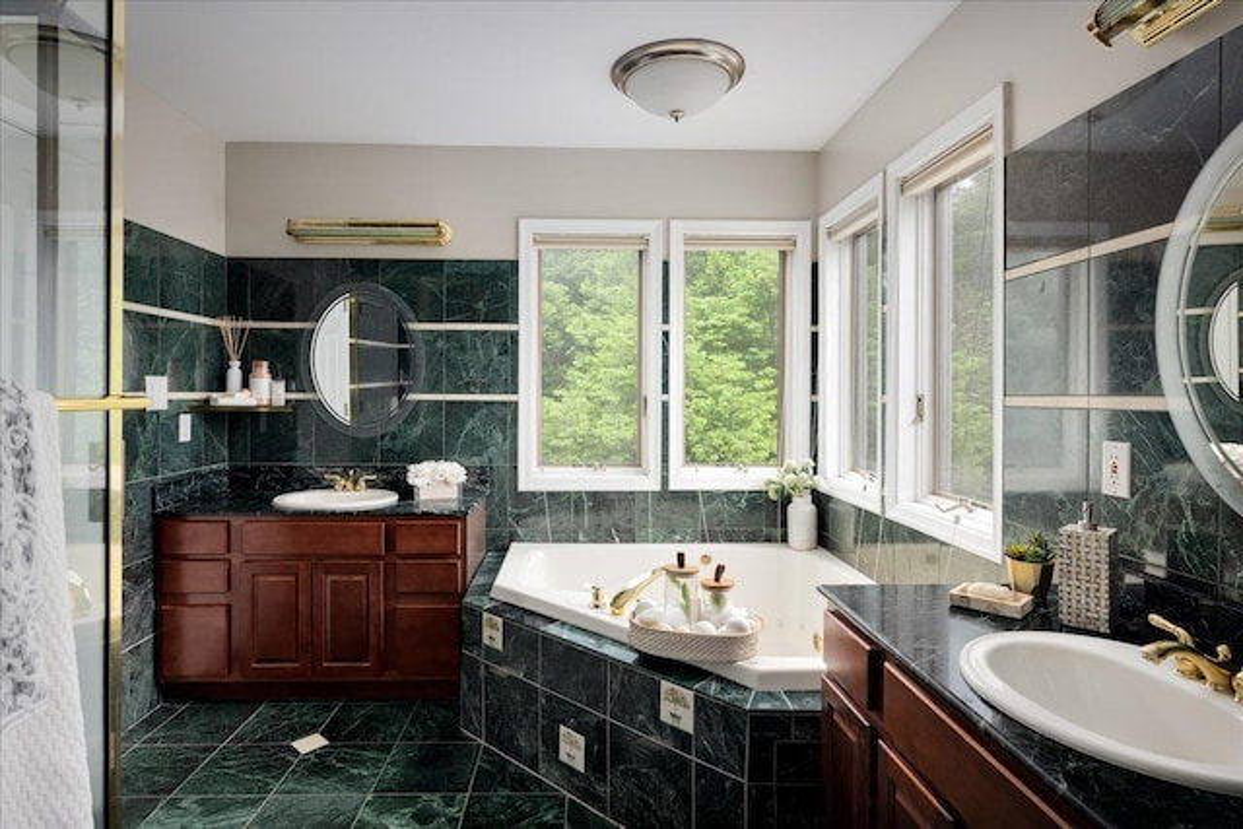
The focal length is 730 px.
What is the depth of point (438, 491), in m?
3.364
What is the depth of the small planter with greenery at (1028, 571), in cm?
167.2
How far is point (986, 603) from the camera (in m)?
1.607
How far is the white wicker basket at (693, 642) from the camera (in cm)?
210.7
